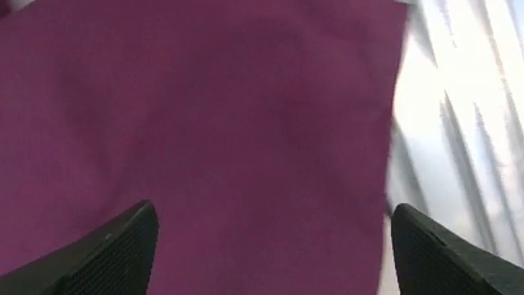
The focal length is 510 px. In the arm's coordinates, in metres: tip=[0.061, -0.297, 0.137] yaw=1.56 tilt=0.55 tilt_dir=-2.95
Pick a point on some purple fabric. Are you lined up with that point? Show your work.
Purple fabric: at (226, 100)
Going straight down, the gripper lands at: (304, 114)
Offset right in the image ≈ -0.041 m
Offset up in the image ≈ 0.007 m
Image right, in the arm's axes = (cos(yaw), sin(yaw)) = (cos(1.56), sin(1.56)) = (0.011, 1.000)
Image up, in the arm's axes = (-sin(yaw), cos(yaw)) = (-1.000, 0.011)
Move = offset right * image right + offset up * image up = -0.041 * (0.011, 1.000) + 0.007 * (-1.000, 0.011) = (-0.007, -0.041) m
Target = tip + move = (0.061, -0.297) + (-0.007, -0.041) = (0.054, -0.338) m
Distance to move = sqrt((-0.007)^2 + (-0.041)^2) = 0.042 m
Lined up (within 0.02 m)? 0.042 >= 0.02, so no
